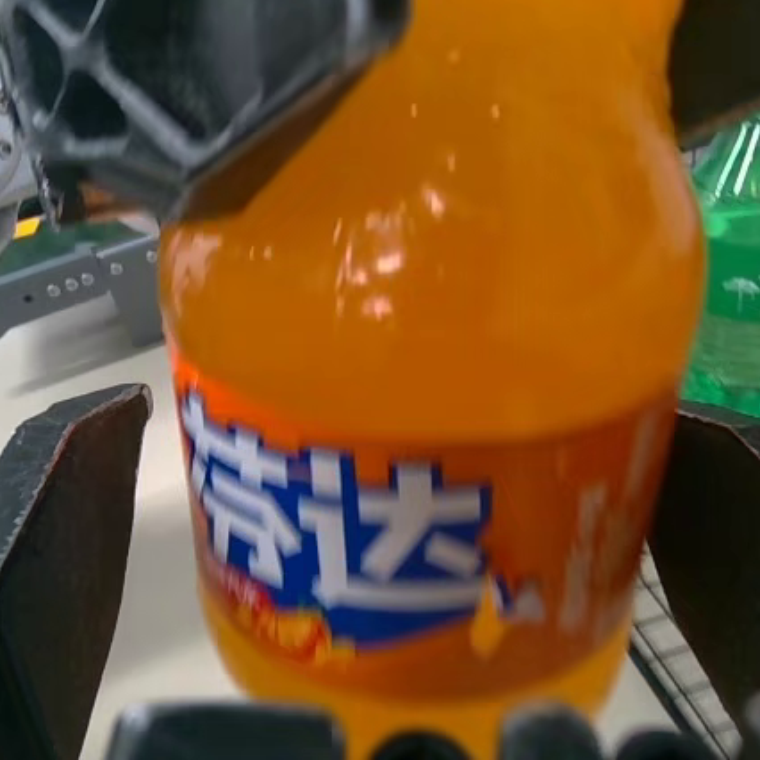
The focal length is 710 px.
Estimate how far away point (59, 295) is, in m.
0.43
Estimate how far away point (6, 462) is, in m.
0.07
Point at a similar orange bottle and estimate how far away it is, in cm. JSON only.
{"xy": [364, 511], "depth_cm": 6.4}
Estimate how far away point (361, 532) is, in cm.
6.5
